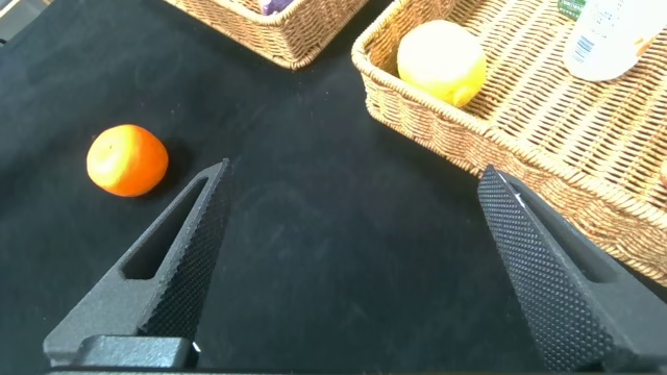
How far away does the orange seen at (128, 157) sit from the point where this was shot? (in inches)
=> 13 inches
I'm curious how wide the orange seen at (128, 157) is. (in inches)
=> 3 inches
